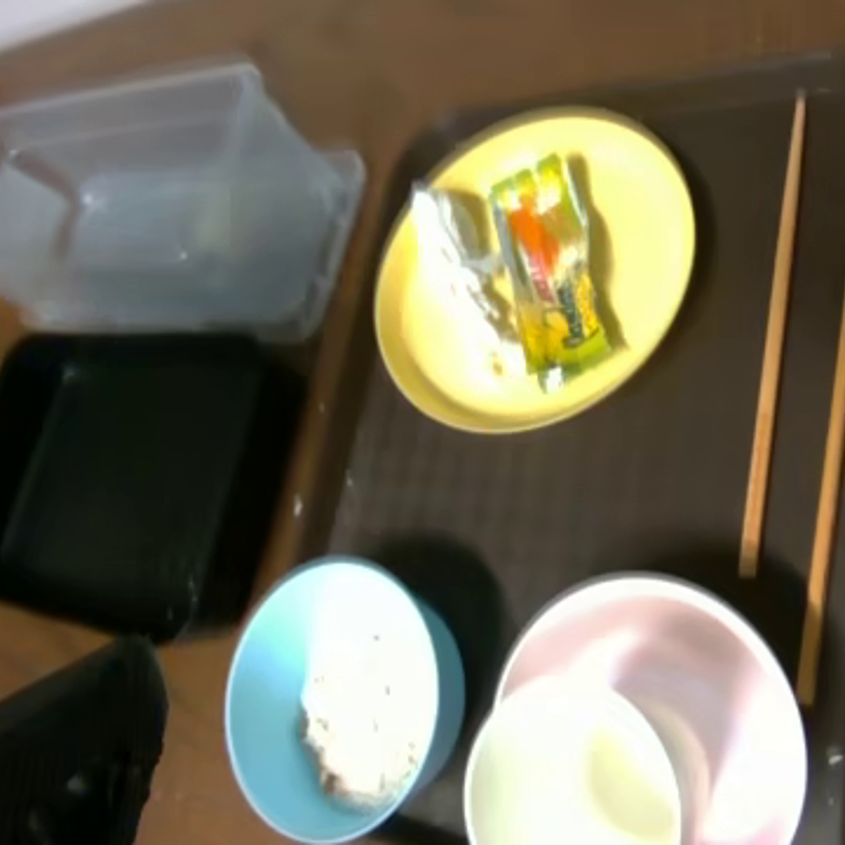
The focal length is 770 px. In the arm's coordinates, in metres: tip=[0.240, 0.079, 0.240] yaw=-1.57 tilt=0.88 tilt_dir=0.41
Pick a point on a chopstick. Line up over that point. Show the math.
Chopstick: pixel (799, 120)
Spot straight below the gripper: (774, 701)
Gap right in the picture ~ 0.033 m
Gap up in the picture ~ 0.269 m
Picture right, in the arm's axes = (cos(yaw), sin(yaw)) = (cos(-1.57), sin(-1.57)) = (0.001, -1.000)
Picture up, in the arm's axes = (-sin(yaw), cos(yaw)) = (1.000, 0.001)
Move = gap right * picture right + gap up * picture up = 0.033 * (0.001, -1.000) + 0.269 * (1.000, 0.001) = (0.269, -0.033) m
Target = tip + move = (0.240, 0.079) + (0.269, -0.033) = (0.509, 0.046) m
Distance to move = sqrt(0.269**2 + (-0.033)**2) = 0.271 m
Lined up to begin with (within 0.02 m)? 0.271 >= 0.02, so no
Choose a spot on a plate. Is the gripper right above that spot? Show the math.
Plate: pixel (627, 167)
Spot straight below the gripper: (774, 701)
Gap right in the picture ~ -0.054 m
Gap up in the picture ~ 0.264 m
Picture right, in the arm's axes = (cos(yaw), sin(yaw)) = (cos(-1.57), sin(-1.57)) = (0.001, -1.000)
Picture up, in the arm's axes = (-sin(yaw), cos(yaw)) = (1.000, 0.001)
Move = gap right * picture right + gap up * picture up = -0.054 * (0.001, -1.000) + 0.264 * (1.000, 0.001) = (0.264, 0.054) m
Target = tip + move = (0.240, 0.079) + (0.264, 0.054) = (0.504, 0.133) m
Distance to move = sqrt(0.264**2 + 0.054**2) = 0.269 m
Lined up (within 0.02 m)? 0.269 >= 0.02, so no
